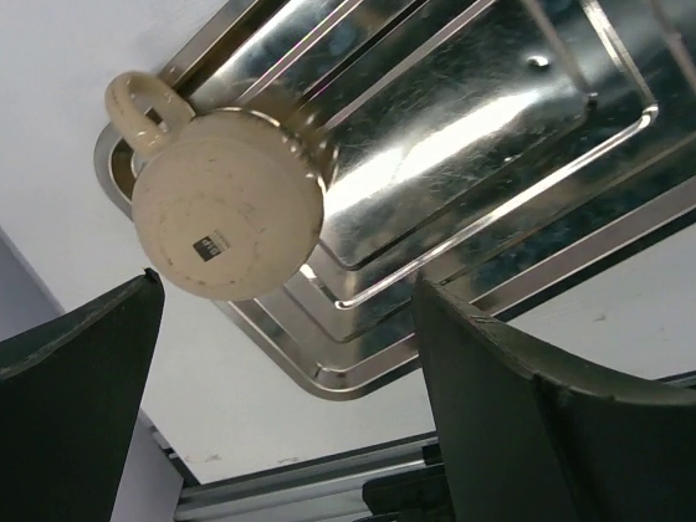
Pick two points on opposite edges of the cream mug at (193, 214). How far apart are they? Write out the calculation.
Physical span ≈ 9.0 cm
Edge pixels: (170, 279), (232, 108)
Span in the image = √((232 − 170)² + (279 − 108)²) = 182 px
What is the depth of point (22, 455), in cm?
7.9
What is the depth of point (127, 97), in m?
0.239
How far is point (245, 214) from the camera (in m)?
0.221
